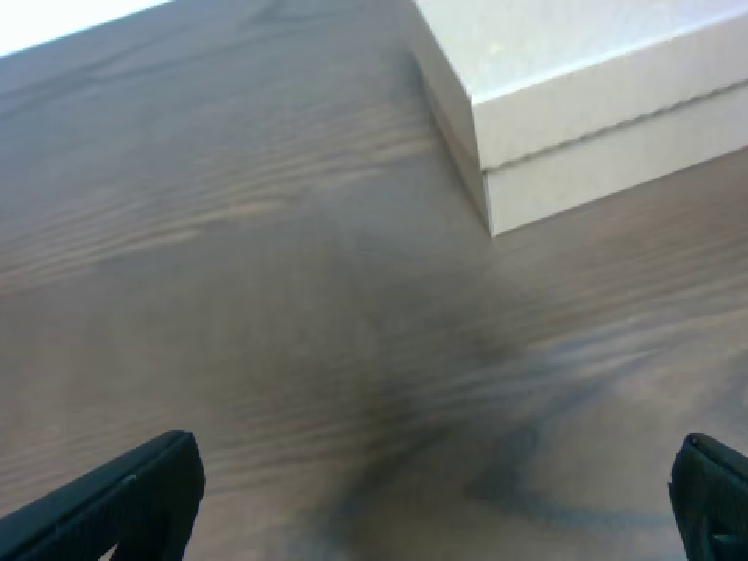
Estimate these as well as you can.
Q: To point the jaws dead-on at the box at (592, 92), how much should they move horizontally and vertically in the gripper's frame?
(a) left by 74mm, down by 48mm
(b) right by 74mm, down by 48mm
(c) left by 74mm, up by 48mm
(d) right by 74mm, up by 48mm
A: d
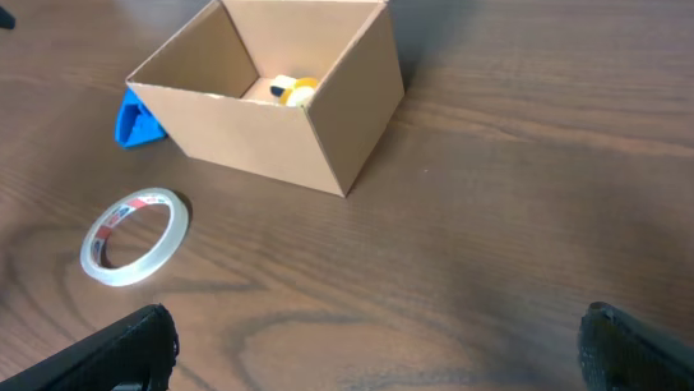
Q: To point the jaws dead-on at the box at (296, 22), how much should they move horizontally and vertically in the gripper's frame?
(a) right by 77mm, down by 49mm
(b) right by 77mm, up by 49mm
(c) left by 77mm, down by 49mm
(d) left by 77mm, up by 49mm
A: d
